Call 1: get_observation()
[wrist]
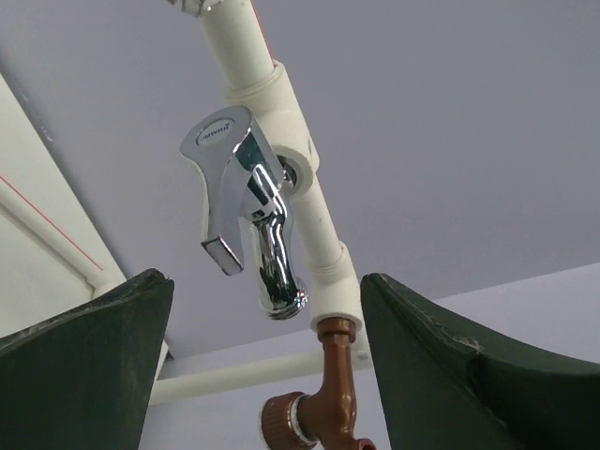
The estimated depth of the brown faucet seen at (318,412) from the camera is 25.4cm.
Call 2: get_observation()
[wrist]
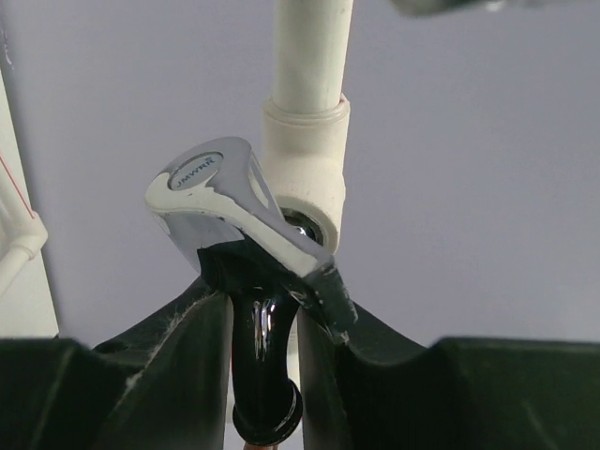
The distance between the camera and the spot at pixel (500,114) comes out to 50.1cm.
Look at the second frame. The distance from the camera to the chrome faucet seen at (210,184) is 10.1cm.
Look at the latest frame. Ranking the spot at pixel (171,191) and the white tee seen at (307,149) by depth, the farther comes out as the white tee seen at (307,149).
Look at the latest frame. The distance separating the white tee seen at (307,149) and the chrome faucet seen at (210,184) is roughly 5.9cm.
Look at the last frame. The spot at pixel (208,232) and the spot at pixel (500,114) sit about 49.8cm from each other.
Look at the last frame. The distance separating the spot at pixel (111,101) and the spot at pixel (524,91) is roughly 50.6cm.
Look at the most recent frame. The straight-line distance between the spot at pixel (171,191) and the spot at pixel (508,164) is 52.2cm.
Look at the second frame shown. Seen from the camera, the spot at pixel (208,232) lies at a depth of 9.9cm.
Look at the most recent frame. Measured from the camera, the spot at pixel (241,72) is 48.5cm away.
